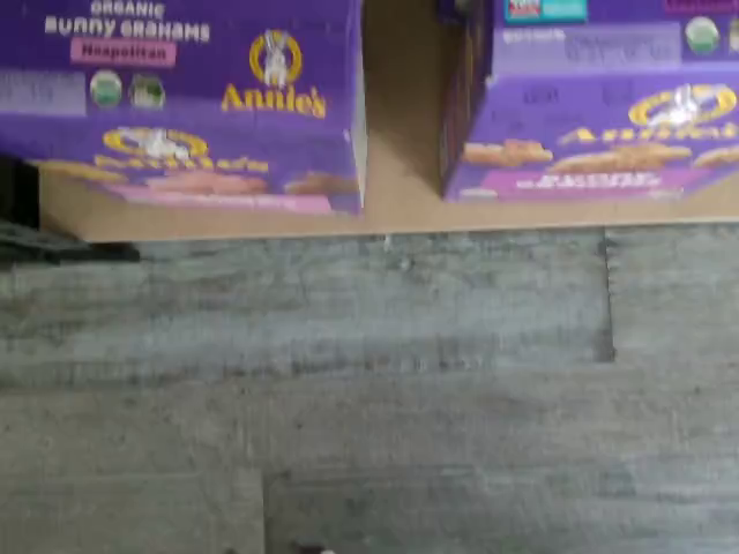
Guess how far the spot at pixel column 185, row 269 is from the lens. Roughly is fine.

about 48 cm

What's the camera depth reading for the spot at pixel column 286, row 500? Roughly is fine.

about 47 cm

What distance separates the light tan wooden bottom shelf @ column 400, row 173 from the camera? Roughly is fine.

about 41 cm

